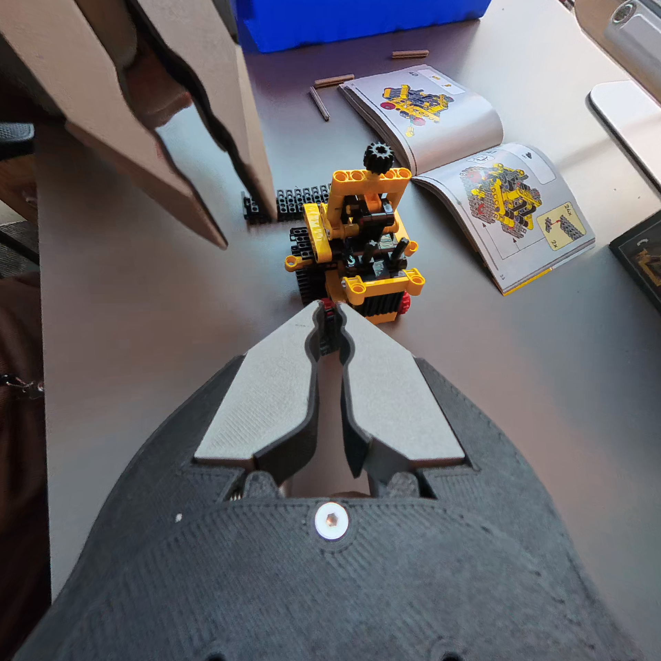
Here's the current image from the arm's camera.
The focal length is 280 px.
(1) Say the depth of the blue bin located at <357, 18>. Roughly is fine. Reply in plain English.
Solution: From the viewpoint of this photo, the blue bin located at <357, 18> is 0.27 m away.
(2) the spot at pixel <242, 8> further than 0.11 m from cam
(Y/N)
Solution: Y
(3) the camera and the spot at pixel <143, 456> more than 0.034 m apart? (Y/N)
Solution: Y
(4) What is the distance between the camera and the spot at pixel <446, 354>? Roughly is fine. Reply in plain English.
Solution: The depth of the spot at pixel <446, 354> is 0.18 m.
